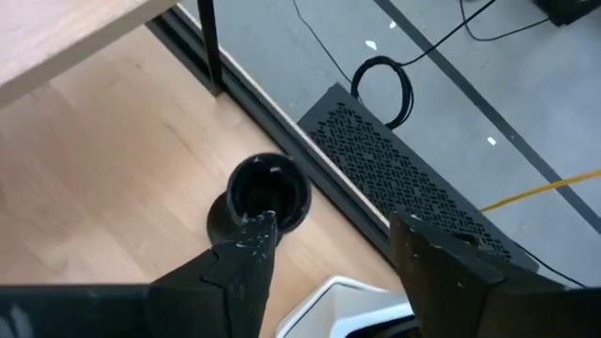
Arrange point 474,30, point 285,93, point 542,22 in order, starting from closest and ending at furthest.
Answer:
point 285,93
point 474,30
point 542,22

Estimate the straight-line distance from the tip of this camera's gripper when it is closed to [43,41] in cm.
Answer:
14.8

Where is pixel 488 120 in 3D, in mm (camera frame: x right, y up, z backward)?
(880, 240, -1431)

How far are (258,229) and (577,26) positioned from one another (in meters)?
2.413

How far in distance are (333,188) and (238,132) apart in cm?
10.6

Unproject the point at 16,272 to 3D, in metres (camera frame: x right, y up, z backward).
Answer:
(-0.218, -0.077, -0.232)

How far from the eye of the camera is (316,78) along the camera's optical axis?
1.274 metres

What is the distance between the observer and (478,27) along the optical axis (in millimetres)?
1551

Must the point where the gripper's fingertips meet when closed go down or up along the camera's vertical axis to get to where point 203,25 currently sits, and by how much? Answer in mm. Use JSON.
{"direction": "up", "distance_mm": 112}

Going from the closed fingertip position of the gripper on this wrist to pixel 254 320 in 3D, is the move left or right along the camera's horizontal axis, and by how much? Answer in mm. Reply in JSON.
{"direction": "left", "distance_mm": 23}

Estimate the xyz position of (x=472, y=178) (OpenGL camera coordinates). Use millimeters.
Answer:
(751, -32, -1337)

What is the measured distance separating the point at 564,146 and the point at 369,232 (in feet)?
5.724

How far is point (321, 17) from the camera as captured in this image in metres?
1.352

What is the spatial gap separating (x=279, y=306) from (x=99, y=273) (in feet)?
0.489

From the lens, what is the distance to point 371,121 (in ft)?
2.161

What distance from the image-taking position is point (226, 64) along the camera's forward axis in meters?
0.284

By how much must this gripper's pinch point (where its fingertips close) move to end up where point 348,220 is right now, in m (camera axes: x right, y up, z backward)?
(0.034, -0.029, -0.186)

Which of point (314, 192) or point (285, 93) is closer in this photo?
point (314, 192)

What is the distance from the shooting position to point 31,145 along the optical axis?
25.3cm

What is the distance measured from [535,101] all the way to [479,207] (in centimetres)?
68.8

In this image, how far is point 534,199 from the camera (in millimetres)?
1393

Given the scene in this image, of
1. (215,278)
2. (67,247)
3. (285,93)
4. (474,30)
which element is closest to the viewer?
(215,278)

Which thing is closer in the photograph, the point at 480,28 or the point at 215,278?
the point at 215,278

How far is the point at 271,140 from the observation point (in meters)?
0.298

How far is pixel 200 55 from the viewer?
286 mm

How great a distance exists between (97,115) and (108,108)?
0.011m
